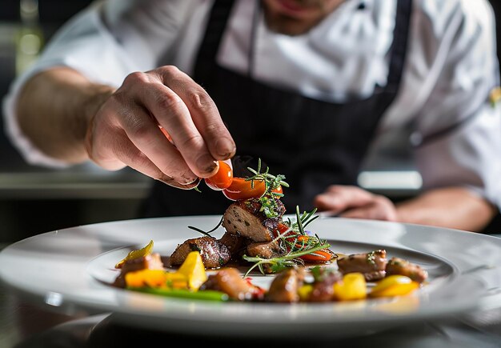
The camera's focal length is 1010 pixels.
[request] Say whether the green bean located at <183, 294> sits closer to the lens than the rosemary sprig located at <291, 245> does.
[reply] yes
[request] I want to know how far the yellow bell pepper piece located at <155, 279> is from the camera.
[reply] Seen from the camera, the yellow bell pepper piece located at <155, 279> lies at a depth of 54.7 cm.
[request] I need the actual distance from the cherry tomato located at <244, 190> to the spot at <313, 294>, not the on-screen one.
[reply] The cherry tomato located at <244, 190> and the spot at <313, 294> are 14.0 cm apart.
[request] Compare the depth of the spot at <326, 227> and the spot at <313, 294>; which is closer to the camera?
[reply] Measured from the camera, the closer of the spot at <326, 227> and the spot at <313, 294> is the spot at <313, 294>.
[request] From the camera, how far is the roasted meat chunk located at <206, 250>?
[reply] Along the camera's viewing axis, the roasted meat chunk located at <206, 250> is 62.9 cm out.
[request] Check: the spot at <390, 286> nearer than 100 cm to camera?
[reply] yes
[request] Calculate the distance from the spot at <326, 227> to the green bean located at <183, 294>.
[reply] The actual distance between the spot at <326, 227> and the green bean located at <183, 294> is close to 22.9 cm.
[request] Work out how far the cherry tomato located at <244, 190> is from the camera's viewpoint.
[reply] From the lens, the cherry tomato located at <244, 190> is about 64.5 cm away.
